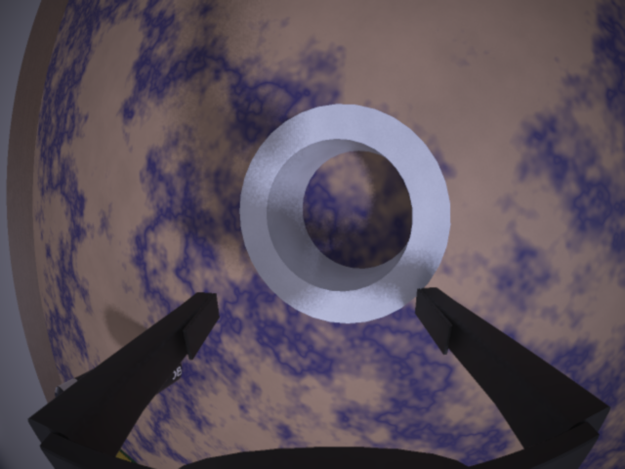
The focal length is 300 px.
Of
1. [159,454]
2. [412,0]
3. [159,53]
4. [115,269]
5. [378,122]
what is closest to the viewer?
[378,122]

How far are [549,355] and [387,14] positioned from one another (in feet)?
0.839

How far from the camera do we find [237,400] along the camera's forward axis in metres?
0.259

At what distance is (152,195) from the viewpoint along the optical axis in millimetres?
262

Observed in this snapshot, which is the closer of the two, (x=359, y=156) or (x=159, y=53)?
(x=359, y=156)

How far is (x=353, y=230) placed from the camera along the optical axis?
0.195 m

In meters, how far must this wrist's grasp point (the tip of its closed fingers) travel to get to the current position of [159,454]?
0.469

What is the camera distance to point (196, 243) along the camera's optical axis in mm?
247

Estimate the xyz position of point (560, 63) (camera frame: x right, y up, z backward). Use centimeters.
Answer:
(15.7, 10.8, -12.6)

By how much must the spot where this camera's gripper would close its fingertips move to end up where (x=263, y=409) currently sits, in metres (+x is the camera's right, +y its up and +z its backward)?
(-0.048, -0.131, -0.112)

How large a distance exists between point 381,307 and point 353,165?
0.299ft

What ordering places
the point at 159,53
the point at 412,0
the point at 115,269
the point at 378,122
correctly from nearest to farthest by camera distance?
1. the point at 378,122
2. the point at 412,0
3. the point at 159,53
4. the point at 115,269

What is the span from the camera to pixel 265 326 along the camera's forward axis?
232 millimetres

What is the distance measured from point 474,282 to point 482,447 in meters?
0.145

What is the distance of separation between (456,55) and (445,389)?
22.4 cm

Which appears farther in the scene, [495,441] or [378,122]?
[495,441]

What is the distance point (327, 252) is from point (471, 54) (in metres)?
0.162

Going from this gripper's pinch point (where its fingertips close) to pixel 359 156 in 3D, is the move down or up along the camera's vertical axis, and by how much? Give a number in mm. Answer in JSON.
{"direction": "up", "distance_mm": 82}

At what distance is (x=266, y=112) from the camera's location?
0.206 meters

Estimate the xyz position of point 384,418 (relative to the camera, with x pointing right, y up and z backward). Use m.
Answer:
(0.056, -0.144, -0.205)

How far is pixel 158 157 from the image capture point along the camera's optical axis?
9.97 inches

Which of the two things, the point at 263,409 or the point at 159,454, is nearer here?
the point at 263,409

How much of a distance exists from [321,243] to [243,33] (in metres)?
0.178

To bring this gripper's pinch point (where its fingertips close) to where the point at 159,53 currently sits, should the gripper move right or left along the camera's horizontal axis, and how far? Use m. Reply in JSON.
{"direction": "left", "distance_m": 0.155}

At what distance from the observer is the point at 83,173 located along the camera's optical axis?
12.44 inches

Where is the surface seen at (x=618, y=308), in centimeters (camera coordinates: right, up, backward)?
(20.9, -5.0, -12.8)

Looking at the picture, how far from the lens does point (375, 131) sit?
0.440 feet
